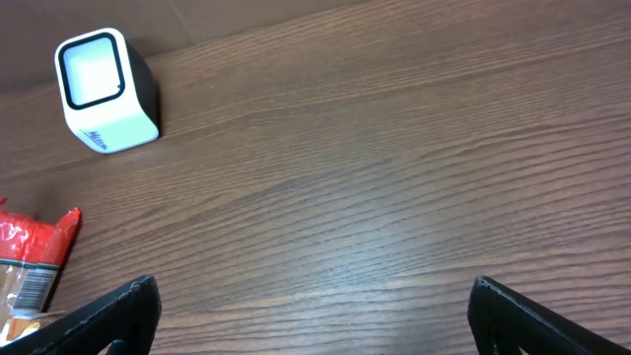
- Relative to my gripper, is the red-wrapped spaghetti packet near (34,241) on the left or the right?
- left
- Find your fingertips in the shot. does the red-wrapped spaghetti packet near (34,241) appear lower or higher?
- higher
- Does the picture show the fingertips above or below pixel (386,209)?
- below
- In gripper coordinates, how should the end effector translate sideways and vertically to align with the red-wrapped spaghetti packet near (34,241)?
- left: 0.295 meters and down: 0.130 meters
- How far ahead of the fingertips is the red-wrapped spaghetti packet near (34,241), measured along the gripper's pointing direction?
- 0.201 meters
